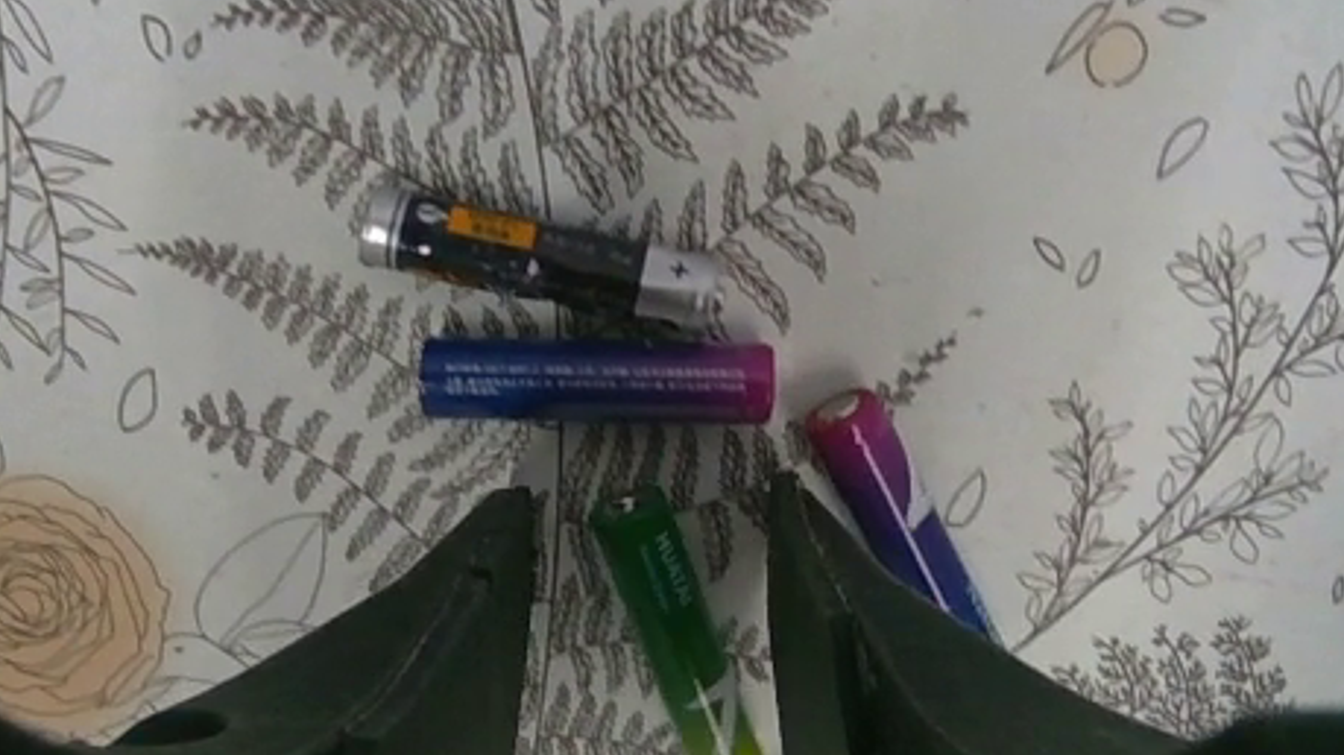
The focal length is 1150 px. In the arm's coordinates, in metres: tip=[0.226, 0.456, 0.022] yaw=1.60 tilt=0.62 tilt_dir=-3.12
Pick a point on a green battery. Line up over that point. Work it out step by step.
Green battery: at (636, 528)
Where the gripper would land: (649, 511)
Error right in the image ≈ -0.002 m
Error up in the image ≈ 0.000 m
Image right, in the arm's axes = (cos(yaw), sin(yaw)) = (cos(1.60), sin(1.60)) = (-0.029, 1.000)
Image up, in the arm's axes = (-sin(yaw), cos(yaw)) = (-1.000, -0.029)
Move = error right · image right + error up · image up = -0.002 · (-0.029, 1.000) + 0.000 · (-1.000, -0.029) = (0.000, -0.002) m
Goal = tip + move = (0.226, 0.456) + (0.000, -0.002) = (0.226, 0.454) m
Length of the move = √(0.000² + (-0.002)²) = 0.002 m
Lined up to begin with (within 0.02 m)? 0.002 < 0.02, so yes
